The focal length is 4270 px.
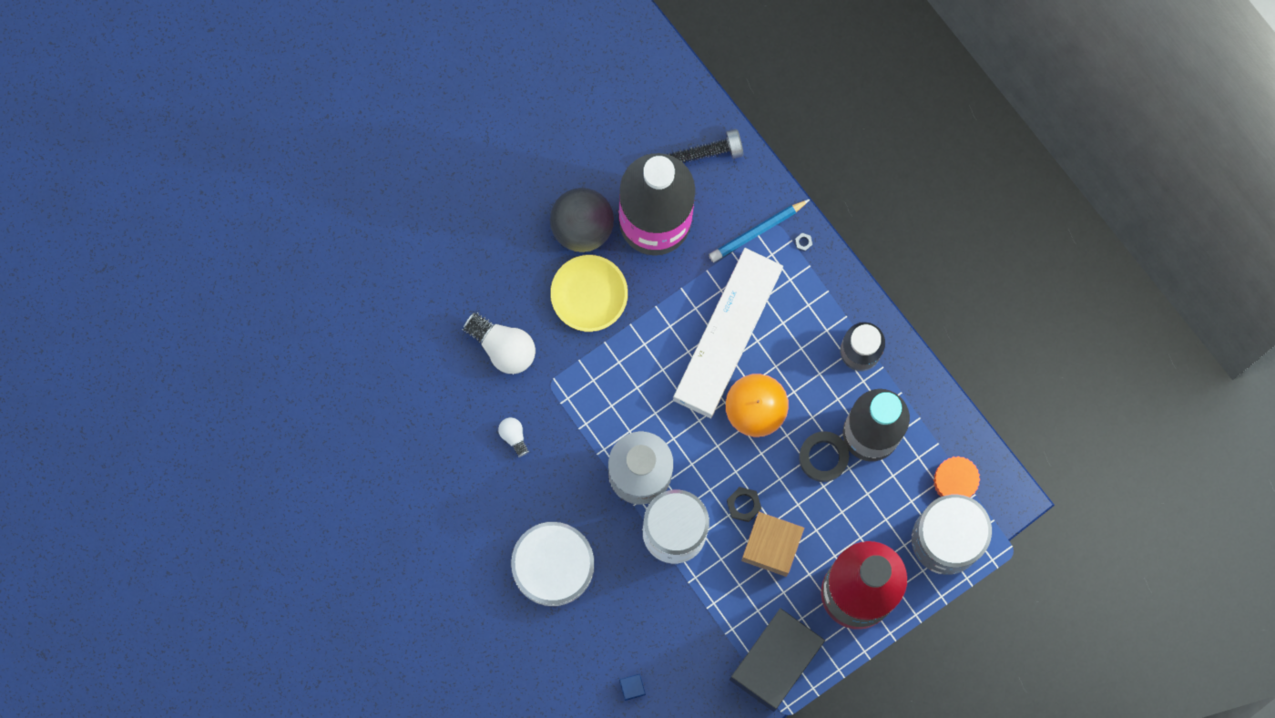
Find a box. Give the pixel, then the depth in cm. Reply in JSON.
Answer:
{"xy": [777, 660], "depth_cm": 434.8}

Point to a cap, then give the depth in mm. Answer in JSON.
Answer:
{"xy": [956, 477], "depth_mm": 4415}

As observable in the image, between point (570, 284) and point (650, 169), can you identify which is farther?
point (570, 284)

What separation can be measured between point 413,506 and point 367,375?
0.145 meters

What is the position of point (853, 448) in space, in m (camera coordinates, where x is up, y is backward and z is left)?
(-0.092, -4.399, -0.223)

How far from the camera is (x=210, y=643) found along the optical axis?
14.481 feet

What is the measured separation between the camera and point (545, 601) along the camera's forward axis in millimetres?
4389

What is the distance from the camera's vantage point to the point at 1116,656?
5064 mm

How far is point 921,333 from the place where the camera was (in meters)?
5.111

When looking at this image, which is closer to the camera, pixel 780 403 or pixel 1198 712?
pixel 780 403

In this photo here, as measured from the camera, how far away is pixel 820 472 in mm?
4421

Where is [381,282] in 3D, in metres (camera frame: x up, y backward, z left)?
(0.080, -4.463, 0.268)

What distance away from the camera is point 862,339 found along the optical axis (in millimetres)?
4366

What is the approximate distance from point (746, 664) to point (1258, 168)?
722 millimetres

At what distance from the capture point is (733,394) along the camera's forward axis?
4.401 m

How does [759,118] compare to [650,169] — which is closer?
[650,169]

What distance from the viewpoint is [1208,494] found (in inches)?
200.37

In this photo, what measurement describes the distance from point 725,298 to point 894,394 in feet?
0.756

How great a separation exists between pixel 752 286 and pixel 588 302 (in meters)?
0.174
